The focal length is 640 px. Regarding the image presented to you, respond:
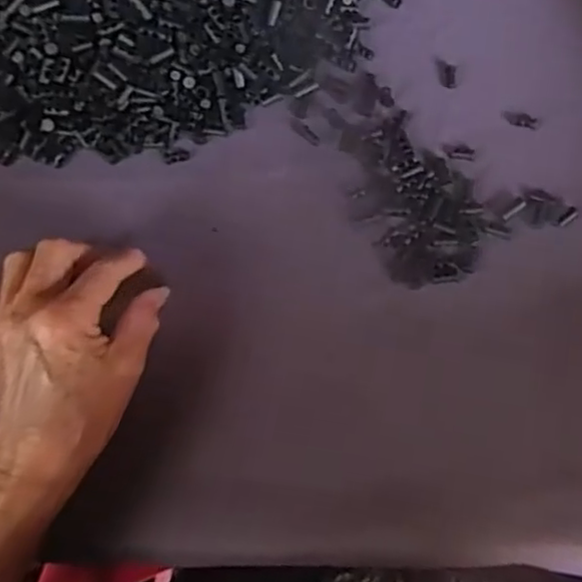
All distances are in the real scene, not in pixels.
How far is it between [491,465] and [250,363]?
152mm

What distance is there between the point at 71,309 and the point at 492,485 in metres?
0.25

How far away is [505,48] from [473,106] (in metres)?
0.05

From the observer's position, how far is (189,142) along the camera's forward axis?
0.46 meters

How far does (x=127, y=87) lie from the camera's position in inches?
18.06

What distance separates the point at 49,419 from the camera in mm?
357

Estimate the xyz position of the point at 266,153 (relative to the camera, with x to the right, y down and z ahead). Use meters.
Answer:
(-0.015, -0.097, 0.447)

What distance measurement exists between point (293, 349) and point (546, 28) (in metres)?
0.29

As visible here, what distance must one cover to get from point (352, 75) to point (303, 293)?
16.6 centimetres

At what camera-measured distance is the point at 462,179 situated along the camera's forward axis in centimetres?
40.5

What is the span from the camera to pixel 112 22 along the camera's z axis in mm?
458

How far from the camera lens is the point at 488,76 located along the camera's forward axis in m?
0.42

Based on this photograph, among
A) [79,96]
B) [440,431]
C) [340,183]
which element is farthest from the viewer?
[79,96]

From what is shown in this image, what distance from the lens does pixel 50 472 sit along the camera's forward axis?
355 millimetres

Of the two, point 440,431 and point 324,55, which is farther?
point 324,55

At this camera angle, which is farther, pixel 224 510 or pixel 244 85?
pixel 244 85

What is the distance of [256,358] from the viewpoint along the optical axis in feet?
1.31

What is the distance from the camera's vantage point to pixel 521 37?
0.42m

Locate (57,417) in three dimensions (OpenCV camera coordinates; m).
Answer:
(-0.112, 0.059, 0.356)

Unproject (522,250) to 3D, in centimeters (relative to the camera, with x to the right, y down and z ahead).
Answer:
(14.5, -2.5, 38.1)

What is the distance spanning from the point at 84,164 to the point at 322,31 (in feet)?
0.63

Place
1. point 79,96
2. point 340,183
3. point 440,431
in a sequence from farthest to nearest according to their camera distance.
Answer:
1. point 79,96
2. point 340,183
3. point 440,431

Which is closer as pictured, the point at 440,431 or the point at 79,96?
the point at 440,431
